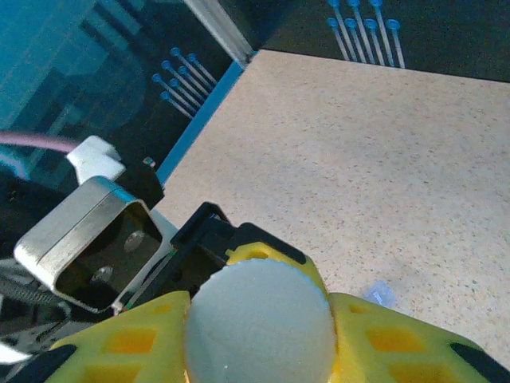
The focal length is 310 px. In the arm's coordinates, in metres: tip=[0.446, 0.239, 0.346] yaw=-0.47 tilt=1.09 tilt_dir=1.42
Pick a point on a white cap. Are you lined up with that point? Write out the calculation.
White cap: at (259, 321)
Where the gripper would land if it went straight down: (260, 310)
Gap right in the picture: about 0.007 m
Gap up in the picture: about -0.005 m
Picture right, in the arm's axes = (cos(yaw), sin(yaw)) = (cos(-0.47), sin(-0.47)) = (0.892, -0.453)
Picture up, in the arm's axes = (-sin(yaw), cos(yaw)) = (0.453, 0.892)
Move = gap right * picture right + gap up * picture up = 0.007 * (0.892, -0.453) + (-0.005) * (0.453, 0.892) = (0.004, -0.008) m
Goal = tip + move = (0.446, 0.239) + (0.004, -0.008) = (0.450, 0.231) m
Distance to move = sqrt(0.004^2 + (-0.008)^2) = 0.009 m
Lined up (within 0.02 m)? 0.009 < 0.02, so yes
